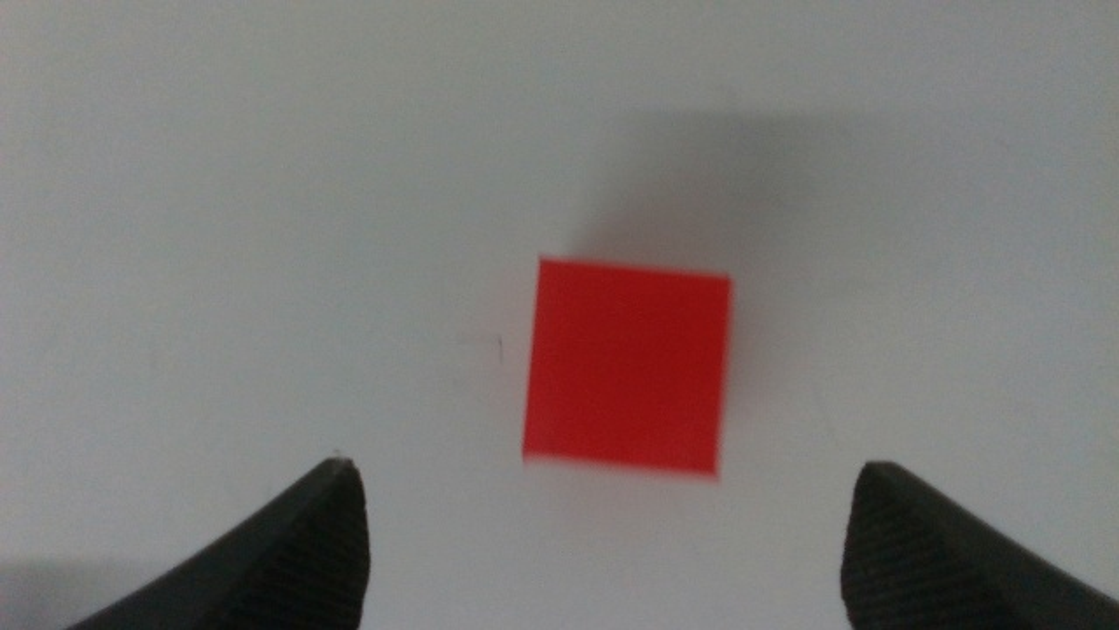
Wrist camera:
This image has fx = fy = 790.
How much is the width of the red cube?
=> roughly 4.8 cm
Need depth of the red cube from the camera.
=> roughly 20.0 cm
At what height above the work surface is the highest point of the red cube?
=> roughly 4.6 cm
